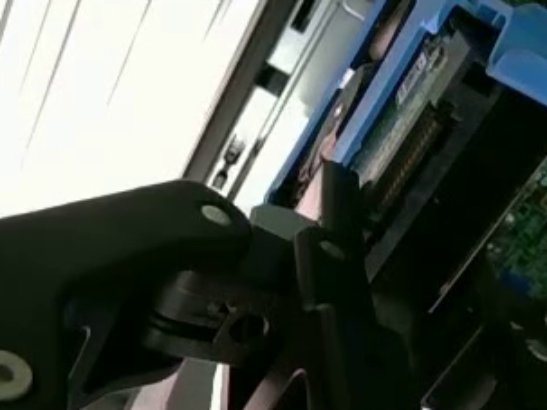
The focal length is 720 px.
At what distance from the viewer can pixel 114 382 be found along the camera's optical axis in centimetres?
10.2

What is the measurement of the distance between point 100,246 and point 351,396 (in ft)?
0.123

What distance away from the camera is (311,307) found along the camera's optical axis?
0.319 feet

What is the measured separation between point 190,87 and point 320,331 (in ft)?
1.348

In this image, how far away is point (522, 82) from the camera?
125mm

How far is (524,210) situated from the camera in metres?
0.470

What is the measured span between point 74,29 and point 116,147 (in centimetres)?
8.0

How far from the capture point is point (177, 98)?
492 millimetres

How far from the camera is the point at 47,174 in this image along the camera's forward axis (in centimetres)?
53.1

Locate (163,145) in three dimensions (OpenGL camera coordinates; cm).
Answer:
(-7.5, 4.0, -50.8)

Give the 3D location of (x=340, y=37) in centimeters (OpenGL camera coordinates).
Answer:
(2.8, 6.8, -30.1)

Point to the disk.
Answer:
(408,76)

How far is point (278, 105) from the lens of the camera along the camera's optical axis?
31.2 centimetres

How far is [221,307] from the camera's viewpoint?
0.354 ft

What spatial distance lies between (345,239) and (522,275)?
16.13 inches

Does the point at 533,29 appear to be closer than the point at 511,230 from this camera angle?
Yes

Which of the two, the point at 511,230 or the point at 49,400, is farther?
the point at 511,230

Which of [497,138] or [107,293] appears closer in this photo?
[107,293]
